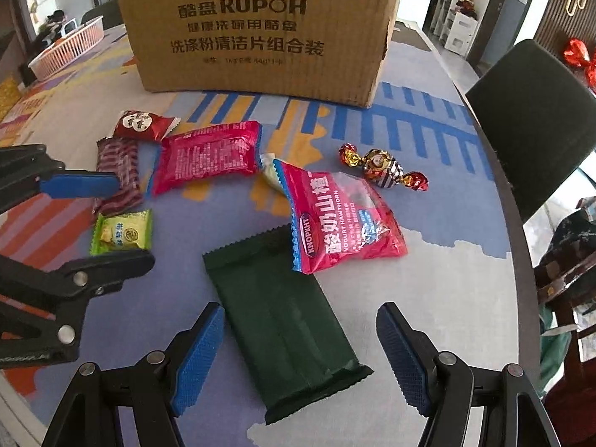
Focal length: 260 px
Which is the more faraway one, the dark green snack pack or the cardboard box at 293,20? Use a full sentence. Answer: Of the dark green snack pack and the cardboard box at 293,20, the one farther from the camera is the cardboard box.
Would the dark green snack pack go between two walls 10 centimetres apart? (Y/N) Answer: Y
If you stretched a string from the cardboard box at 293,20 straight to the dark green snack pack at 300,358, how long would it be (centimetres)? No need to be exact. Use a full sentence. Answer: As the crow flies, the cardboard box at 293,20 to the dark green snack pack at 300,358 is 21 centimetres.
